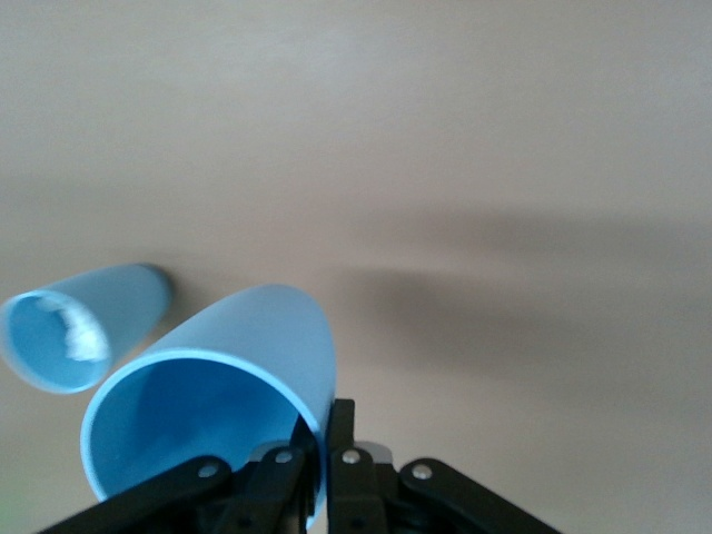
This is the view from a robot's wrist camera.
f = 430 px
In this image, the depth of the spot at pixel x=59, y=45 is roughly 334 millimetres.
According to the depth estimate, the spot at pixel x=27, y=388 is 450 millimetres from the camera.
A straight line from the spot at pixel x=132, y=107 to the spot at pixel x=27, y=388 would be 326 millimetres long.
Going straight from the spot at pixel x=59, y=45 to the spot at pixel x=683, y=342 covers 551 millimetres.
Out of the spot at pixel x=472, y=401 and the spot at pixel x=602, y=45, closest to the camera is the spot at pixel x=602, y=45.
